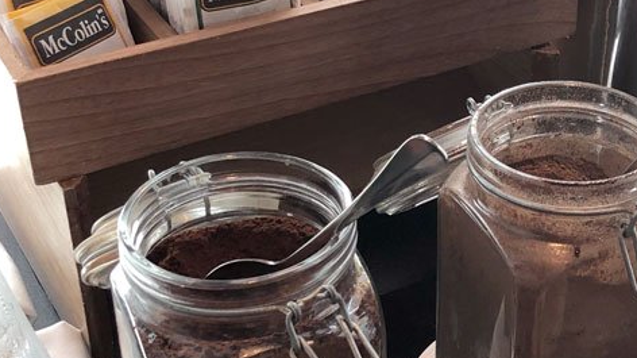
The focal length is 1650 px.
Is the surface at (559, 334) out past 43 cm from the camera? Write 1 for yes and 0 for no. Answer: 1
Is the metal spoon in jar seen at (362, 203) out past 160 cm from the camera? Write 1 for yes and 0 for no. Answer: 0
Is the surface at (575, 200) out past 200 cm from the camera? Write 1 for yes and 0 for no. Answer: 0
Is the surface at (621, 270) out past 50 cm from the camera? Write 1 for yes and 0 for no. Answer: 1
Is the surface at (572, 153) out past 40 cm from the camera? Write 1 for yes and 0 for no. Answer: 1
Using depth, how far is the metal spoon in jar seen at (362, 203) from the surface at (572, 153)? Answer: 14.7 cm
